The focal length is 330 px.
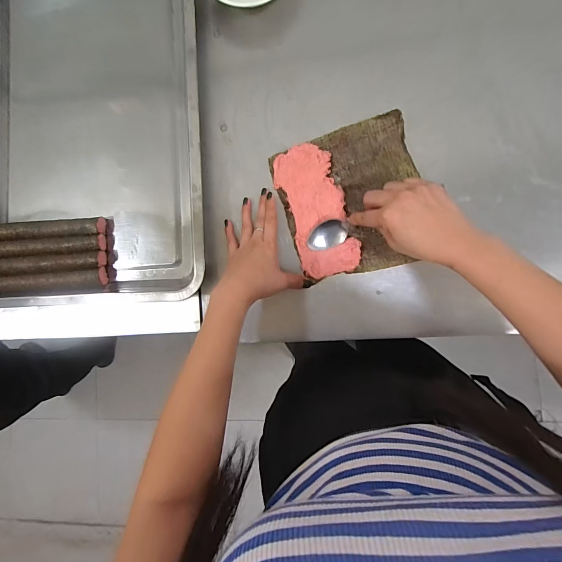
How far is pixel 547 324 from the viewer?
31.1 cm

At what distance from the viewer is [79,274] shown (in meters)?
0.458

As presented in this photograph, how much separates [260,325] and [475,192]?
0.338 metres

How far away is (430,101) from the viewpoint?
468 mm

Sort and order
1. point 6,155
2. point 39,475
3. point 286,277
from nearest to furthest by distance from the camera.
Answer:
point 286,277 < point 6,155 < point 39,475

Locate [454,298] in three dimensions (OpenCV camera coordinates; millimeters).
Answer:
(217, 19, 467)

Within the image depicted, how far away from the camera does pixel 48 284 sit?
462mm

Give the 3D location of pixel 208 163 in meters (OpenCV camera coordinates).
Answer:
(-0.110, -0.175, 0.471)

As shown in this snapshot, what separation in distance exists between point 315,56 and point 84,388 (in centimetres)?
137.3

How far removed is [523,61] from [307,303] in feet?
1.408

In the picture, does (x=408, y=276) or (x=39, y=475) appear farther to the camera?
(x=39, y=475)

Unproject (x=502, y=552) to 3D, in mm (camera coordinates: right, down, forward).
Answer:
(83, 104, 154)

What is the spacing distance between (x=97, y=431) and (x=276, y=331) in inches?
48.75

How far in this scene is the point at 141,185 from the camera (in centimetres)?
47.7

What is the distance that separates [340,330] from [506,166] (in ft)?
1.010

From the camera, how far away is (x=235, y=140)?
1.543ft

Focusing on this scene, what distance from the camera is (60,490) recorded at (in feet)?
4.196

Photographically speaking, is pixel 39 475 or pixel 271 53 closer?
pixel 271 53

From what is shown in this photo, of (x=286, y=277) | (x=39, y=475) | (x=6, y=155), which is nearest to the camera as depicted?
(x=286, y=277)

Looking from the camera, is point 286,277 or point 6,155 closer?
point 286,277

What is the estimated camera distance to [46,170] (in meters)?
0.489

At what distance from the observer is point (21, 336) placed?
0.505 metres

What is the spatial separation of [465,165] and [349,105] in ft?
0.572
